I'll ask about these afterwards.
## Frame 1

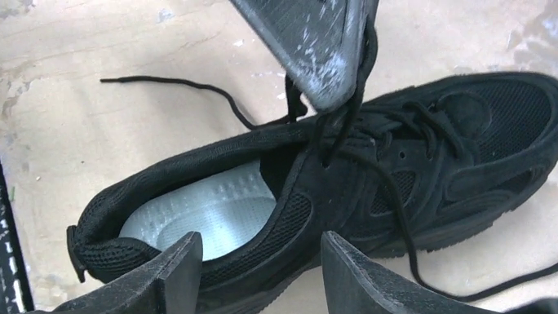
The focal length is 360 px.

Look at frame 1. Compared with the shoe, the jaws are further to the left in the image.
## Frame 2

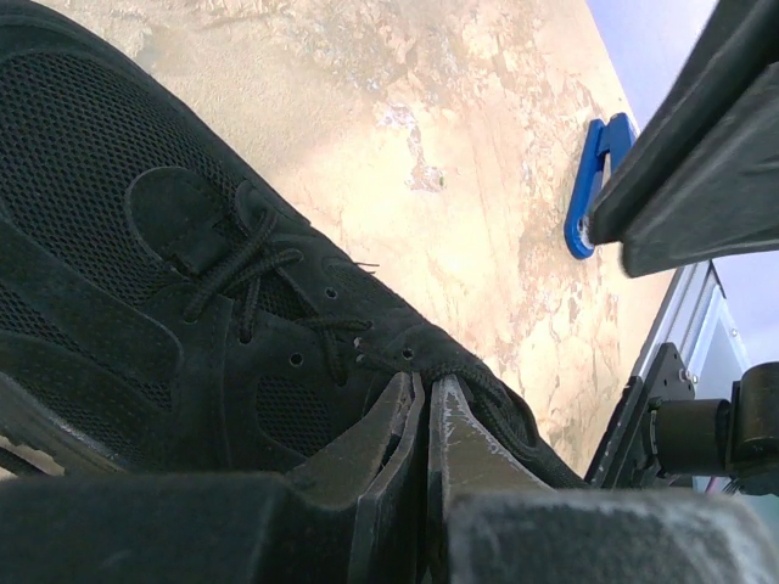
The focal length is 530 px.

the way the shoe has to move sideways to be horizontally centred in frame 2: right.
